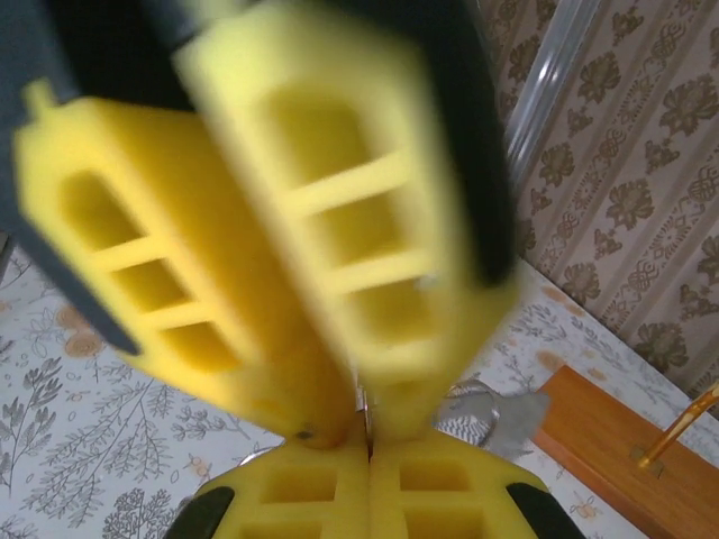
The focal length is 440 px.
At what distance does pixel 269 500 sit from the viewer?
64 millimetres

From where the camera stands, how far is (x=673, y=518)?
34.4 centimetres

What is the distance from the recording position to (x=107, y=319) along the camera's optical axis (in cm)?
6.0

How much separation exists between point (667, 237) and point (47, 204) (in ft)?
2.198

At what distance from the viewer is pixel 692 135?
21.08 inches

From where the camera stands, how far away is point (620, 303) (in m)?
0.619

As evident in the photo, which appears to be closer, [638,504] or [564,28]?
[638,504]

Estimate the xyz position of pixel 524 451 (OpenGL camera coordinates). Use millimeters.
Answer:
(143, -163, -387)

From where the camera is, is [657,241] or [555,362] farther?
[657,241]

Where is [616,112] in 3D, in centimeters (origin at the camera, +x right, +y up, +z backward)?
(36.2, 22.3, -62.1)

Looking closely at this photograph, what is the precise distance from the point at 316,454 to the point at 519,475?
0.032 m

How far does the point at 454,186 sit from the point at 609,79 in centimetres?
73.3

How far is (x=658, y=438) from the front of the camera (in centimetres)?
38.1

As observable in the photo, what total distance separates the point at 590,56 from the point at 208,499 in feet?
2.562

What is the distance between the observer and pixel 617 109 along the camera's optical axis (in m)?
0.619

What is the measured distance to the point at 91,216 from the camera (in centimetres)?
5.5

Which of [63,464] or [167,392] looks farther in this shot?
[167,392]

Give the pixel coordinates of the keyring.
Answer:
(511, 418)
